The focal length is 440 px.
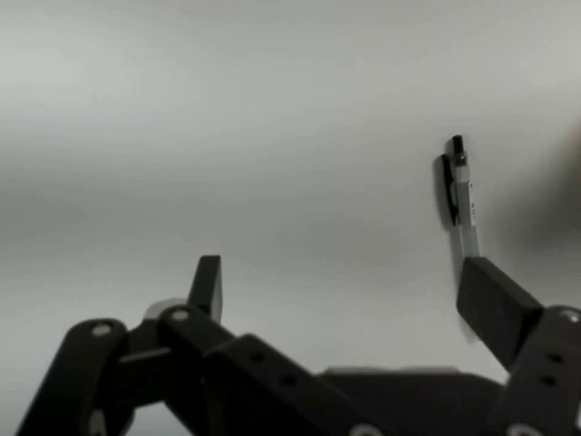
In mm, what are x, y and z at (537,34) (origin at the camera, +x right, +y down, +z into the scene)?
(134, -100, 252)

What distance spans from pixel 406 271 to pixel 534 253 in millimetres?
79

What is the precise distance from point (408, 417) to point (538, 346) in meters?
0.036

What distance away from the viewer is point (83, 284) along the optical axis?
14.53 inches

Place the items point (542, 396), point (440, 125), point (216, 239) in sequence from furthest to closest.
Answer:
point (216, 239) > point (440, 125) > point (542, 396)

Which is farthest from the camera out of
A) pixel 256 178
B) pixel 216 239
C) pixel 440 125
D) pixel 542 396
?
pixel 216 239

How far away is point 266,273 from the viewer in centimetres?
33.5

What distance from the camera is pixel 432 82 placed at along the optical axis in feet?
0.883

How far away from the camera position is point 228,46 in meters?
0.280

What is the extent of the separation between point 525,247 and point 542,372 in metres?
0.228

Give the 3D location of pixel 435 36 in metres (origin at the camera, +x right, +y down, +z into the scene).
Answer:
(0.082, -0.104, 0.260)

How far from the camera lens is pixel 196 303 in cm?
12.4

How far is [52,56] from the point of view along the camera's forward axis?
30.1cm

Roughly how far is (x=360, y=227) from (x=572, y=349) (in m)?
0.212

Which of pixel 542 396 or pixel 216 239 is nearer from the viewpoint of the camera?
pixel 542 396

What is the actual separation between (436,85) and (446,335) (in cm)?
17.4

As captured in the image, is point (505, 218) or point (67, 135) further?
point (67, 135)

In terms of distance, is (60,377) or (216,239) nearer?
(60,377)

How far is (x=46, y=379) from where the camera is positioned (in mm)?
88

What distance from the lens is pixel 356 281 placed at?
0.324 meters

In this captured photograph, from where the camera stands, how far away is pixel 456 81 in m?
0.267

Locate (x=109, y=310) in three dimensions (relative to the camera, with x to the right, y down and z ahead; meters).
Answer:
(-0.157, 0.080, 0.375)

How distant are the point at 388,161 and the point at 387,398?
0.217 meters
